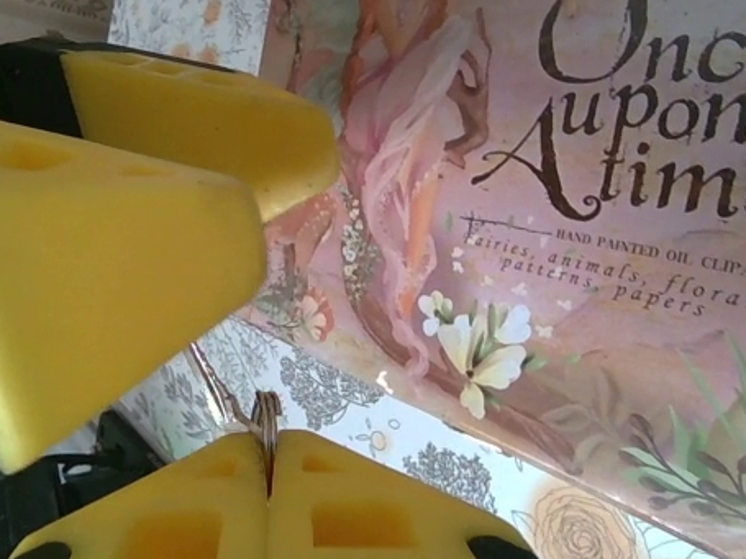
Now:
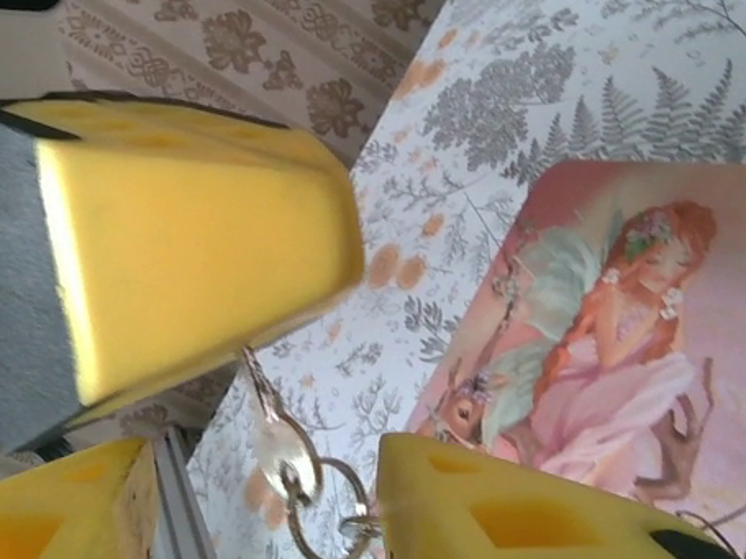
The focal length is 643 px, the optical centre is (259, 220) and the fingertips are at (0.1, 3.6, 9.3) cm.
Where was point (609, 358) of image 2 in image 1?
[396, 47]
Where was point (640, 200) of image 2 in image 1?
out of view
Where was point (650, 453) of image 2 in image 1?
[450, 116]
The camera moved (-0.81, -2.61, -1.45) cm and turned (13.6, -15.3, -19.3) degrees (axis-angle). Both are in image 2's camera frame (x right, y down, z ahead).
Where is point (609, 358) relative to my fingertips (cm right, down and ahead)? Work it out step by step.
Match in image 1: (396, 47)
Lens distortion: small
With the camera's turn undone = (396, 47) rotated by (-13.6, 15.3, 19.3) degrees = (611, 281)
Shift in y = 281 - 358 = -77 px
Pixels from centre = 281 - 220 = 61 px
Depth = (focal length * move down - pixels from centre * move ahead) / shift = (643 * (-2.61) - 61 * (-1.45)) / (-77) = (-1678.23 - (-88.45)) / (-77) = -1589.78 / (-77) = 20.6 cm
Right of the camera: about 11.4 cm
Down from the camera: about 4.5 cm
From the fingertips = (right, down, depth) - fingertips = (11.4, 4.5, 20.6) - (0.1, 3.6, 9.3) = (11.3, 0.9, 11.3) cm
Between the fingers? no
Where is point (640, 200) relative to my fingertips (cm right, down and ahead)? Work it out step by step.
Match in image 1: out of view, so can't triangulate
Depth by eye: about 22.0 cm
Right of the camera: about 13.2 cm
Down from the camera: about -0.7 cm
From the fingertips = (right, down, depth) - fingertips = (13.2, -0.7, 22.0) - (0.1, 3.6, 9.3) = (13.1, -4.3, 12.7) cm
Between the fingers? no
